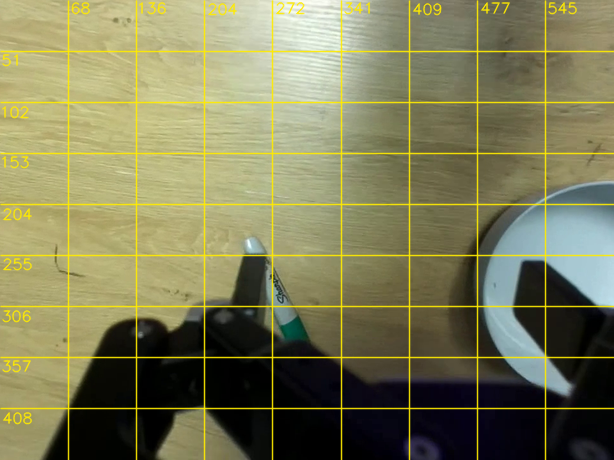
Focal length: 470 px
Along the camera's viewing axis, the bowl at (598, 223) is 42 cm out.
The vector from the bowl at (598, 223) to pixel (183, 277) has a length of 38 cm.
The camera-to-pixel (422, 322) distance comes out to 45 cm.
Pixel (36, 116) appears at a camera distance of 43 cm.
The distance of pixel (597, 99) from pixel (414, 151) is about 16 cm.
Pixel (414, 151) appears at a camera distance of 43 cm.
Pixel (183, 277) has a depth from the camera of 46 cm.
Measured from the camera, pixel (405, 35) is 41 cm away.
